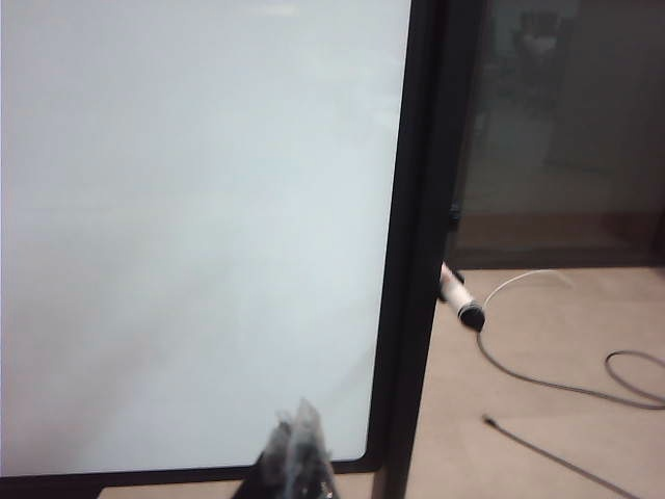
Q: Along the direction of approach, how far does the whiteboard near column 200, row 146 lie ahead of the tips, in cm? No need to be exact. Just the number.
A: 21
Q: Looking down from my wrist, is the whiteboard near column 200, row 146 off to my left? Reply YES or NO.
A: YES
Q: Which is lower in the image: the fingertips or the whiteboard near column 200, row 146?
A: the fingertips
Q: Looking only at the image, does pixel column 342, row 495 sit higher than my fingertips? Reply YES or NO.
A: NO
